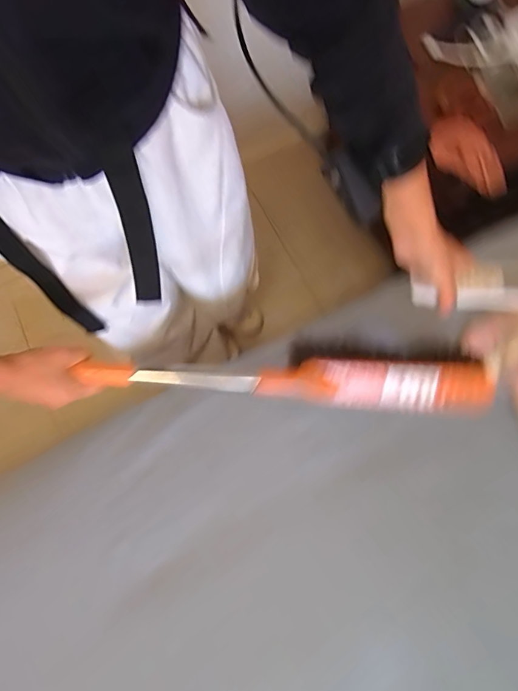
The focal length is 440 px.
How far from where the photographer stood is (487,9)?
33.26 inches

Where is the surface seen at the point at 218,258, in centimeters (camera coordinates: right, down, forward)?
(-6.1, -13.4, 66.4)

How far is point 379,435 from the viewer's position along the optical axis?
2.042ft

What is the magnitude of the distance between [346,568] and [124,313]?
0.48 metres

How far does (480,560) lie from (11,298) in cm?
125.4

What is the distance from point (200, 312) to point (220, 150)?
0.48 m

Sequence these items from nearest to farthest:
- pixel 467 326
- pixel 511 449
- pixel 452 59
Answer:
pixel 511 449
pixel 467 326
pixel 452 59

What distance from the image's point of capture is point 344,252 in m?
1.27

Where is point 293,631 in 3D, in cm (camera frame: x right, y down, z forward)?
(4.7, 38.5, 60.7)

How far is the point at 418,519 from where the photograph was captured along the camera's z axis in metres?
0.60

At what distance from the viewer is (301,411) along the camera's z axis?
675 millimetres

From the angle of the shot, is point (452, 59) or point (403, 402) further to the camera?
point (452, 59)

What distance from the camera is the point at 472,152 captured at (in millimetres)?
763

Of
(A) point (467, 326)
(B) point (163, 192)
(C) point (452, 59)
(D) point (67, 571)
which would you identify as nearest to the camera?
(B) point (163, 192)

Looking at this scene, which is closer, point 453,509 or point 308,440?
point 453,509

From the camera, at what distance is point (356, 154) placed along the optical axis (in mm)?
405

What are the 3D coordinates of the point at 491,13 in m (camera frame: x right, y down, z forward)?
(0.463, -0.662, 0.842)

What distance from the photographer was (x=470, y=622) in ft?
1.84

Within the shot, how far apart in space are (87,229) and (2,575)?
1235 millimetres

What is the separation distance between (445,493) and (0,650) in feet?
4.00

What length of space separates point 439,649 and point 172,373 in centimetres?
48.3

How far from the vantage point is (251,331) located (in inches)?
46.85

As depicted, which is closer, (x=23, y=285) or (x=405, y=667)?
(x=405, y=667)
